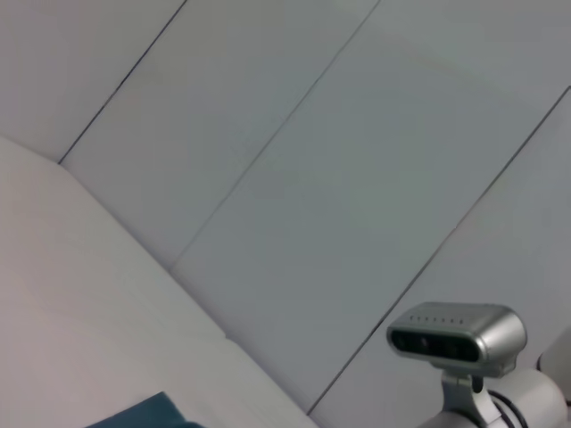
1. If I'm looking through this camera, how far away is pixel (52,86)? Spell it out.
One hundred eleven centimetres
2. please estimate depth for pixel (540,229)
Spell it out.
Eighty-six centimetres
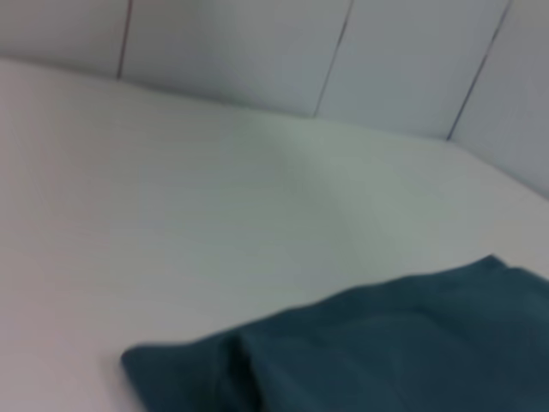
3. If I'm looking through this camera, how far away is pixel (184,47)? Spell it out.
Ninety-three centimetres
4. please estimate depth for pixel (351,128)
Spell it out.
One hundred nine centimetres
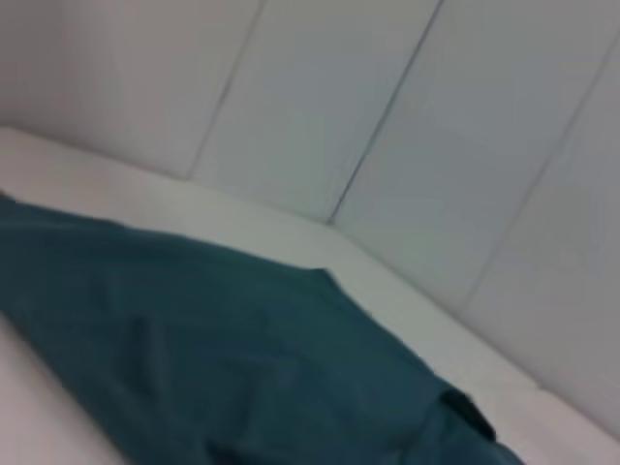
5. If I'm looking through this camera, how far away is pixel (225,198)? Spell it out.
One hundred twelve centimetres
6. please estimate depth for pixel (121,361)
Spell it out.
Forty-three centimetres
